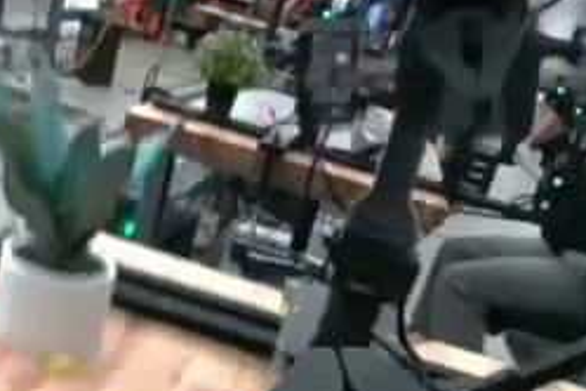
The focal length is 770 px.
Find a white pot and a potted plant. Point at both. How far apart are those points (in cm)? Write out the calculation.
White pot: at (52, 305), depth ~ 64.6 cm
Potted plant: at (231, 57), depth ~ 203.0 cm
Gap in the image plane ~ 56.8 cm
Depth gap = 203.0 - 64.6 = 138.4 cm
Total distance = sqrt(gap in the image plane**2 + depth gap**2) = sqrt(56.8**2 + 138.4**2) = 149.6 cm
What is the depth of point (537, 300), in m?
1.858
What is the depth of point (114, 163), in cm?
60.6
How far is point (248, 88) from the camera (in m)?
2.102
